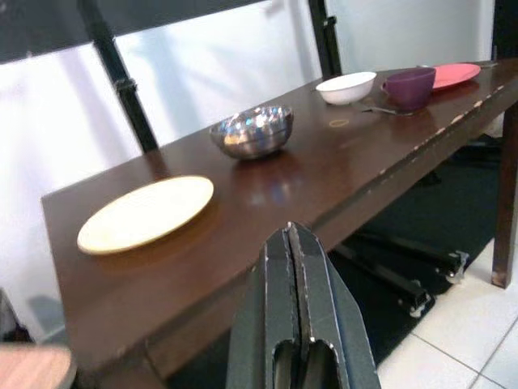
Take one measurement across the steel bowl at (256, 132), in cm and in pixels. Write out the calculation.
Real size ≈ 14.7 cm
Endpoints: (218, 148), (293, 118)
Apparent size = √((293 − 218)² + (148 − 118)²) = 81 px
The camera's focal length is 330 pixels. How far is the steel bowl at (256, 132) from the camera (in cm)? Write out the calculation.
Distance from the camera = focal length × real size / apparent size = 330 × 14.7 / 81 = 59.9 cm
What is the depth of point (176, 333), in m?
0.315
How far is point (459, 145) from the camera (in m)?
0.565
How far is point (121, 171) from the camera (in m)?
0.795
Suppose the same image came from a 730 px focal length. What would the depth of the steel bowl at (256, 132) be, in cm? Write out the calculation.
Distance from the camera = focal length × real size / apparent size = 730 × 14.7 / 81 = 132.5 cm
